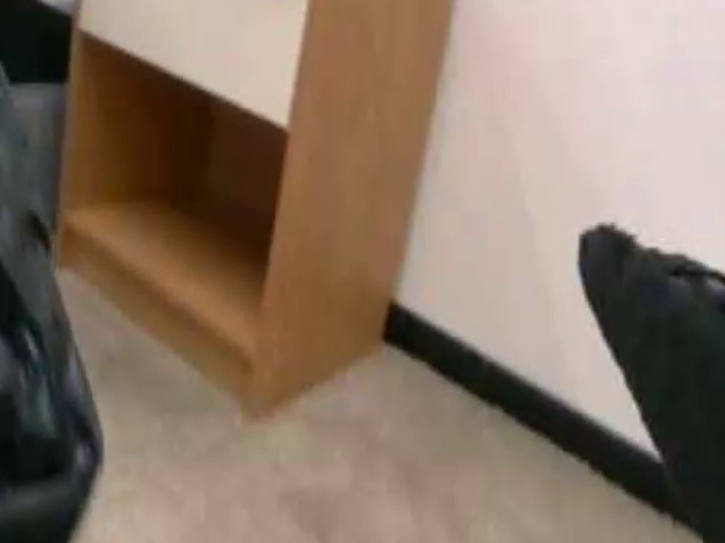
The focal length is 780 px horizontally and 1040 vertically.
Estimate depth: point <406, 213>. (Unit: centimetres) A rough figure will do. 114 cm.
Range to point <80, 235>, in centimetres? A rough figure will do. 107 cm.
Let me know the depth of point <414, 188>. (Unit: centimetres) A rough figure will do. 114 cm.
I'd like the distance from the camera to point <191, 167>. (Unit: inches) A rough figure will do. 50 in.
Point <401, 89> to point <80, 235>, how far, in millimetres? 478 mm.
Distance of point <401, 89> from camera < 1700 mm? Yes.
